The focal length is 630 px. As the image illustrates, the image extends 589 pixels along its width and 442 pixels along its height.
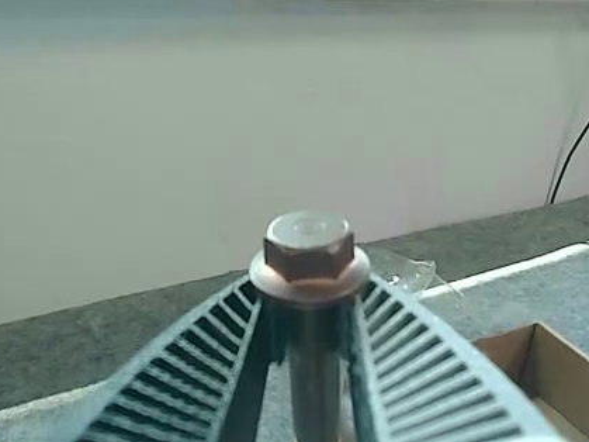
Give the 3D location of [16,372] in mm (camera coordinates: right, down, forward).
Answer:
(-187, 101, 444)

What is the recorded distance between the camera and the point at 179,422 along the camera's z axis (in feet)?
0.310

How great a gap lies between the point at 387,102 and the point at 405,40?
0.190 ft

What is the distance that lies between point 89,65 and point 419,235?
1.202 ft

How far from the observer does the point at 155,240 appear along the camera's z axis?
1.720 ft

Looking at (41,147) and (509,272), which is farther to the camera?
(509,272)

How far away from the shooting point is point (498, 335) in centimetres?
41.4

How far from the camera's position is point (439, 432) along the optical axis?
0.087 metres

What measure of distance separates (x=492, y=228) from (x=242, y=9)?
1.204ft

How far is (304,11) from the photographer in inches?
19.85

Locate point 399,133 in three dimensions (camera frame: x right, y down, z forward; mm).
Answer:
(101, -84, 601)

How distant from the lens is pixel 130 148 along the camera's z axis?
0.483 meters

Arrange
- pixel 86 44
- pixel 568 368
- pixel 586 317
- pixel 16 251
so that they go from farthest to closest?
pixel 586 317 > pixel 16 251 > pixel 86 44 > pixel 568 368

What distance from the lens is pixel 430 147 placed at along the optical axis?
62.6 cm

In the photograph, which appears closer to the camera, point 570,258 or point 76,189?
point 76,189

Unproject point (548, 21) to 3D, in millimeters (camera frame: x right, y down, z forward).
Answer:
(263, -205, 634)

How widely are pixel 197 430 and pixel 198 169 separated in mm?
435

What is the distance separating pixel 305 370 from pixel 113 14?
38.3cm

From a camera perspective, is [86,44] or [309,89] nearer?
[86,44]

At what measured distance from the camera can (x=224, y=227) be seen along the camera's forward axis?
550mm

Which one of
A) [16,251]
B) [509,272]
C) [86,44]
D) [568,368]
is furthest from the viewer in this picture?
[509,272]

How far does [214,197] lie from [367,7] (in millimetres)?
208

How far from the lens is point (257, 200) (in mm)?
555
